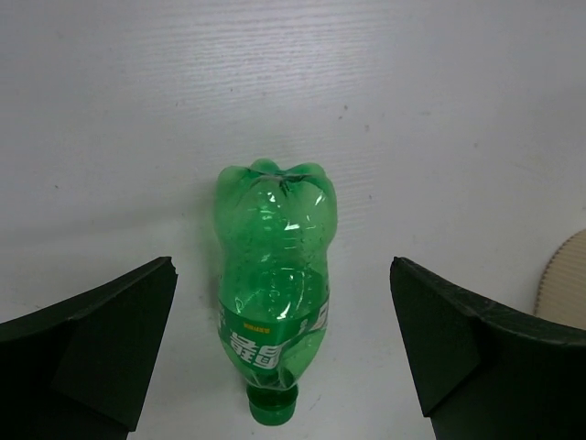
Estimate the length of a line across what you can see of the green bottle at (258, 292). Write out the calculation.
True size: about 5.6 cm
Endpoints: (219, 292), (328, 292)
Size in the image = 328 - 219 = 109 px
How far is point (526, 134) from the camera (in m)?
0.255
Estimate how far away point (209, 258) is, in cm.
21.3
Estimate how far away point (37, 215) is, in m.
0.185
